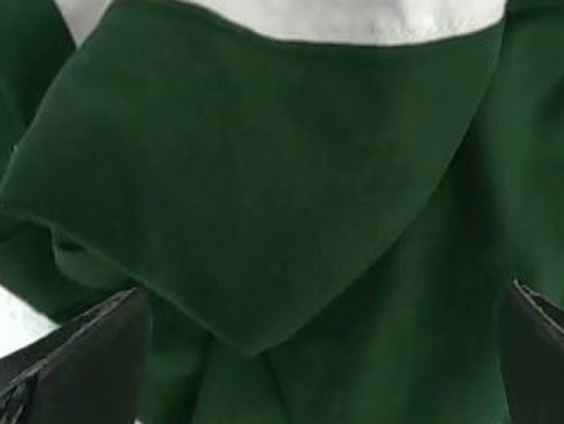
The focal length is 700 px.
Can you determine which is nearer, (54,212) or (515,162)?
(54,212)

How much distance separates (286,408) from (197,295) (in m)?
0.063

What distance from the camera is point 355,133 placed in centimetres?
17.4

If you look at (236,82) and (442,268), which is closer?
(236,82)

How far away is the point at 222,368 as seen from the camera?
0.676ft

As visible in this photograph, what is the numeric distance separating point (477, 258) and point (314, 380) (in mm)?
63

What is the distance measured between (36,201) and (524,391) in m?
0.111

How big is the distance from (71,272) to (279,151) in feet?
0.217

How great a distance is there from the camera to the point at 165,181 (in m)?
0.165

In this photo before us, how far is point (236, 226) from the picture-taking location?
6.58 inches

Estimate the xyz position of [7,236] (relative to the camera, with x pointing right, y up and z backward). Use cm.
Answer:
(-7.9, -0.7, -20.5)

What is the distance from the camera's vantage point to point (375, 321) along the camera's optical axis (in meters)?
0.203

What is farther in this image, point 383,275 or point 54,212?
point 383,275

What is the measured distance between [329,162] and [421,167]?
2.5 cm

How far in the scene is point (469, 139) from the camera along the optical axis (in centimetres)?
21.5

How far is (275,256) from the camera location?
16.9 centimetres

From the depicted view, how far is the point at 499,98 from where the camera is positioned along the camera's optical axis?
0.717ft

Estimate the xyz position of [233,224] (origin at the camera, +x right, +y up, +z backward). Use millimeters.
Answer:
(-11, -3, -167)

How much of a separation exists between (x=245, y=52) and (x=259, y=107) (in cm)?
1.5

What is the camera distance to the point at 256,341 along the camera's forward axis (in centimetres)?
16.7

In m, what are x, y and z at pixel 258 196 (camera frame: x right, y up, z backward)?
(-0.006, 0.004, -0.169)
